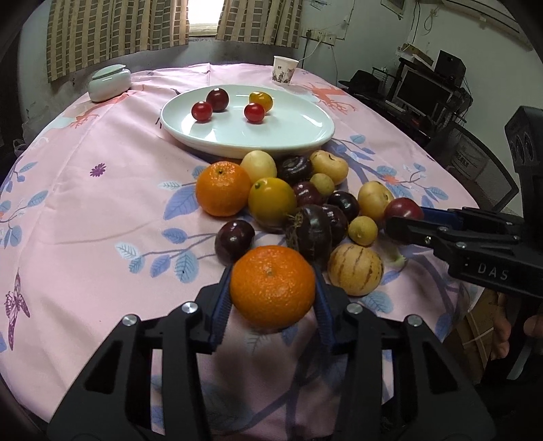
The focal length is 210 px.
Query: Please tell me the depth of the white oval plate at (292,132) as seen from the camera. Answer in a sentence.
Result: I'd say 29.2 cm.
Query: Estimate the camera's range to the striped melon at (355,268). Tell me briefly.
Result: 12.1 cm.
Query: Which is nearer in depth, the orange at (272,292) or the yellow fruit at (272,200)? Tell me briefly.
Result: Closer: the orange
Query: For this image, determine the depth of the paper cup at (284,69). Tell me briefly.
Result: Depth: 47.3 cm.
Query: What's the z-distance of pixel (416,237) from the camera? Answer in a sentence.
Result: It's roughly 11.7 cm from the lens.
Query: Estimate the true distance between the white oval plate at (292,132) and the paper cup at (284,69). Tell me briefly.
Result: Just about 33.5 cm.
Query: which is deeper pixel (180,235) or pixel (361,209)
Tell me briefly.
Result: Pixel (361,209), by depth.
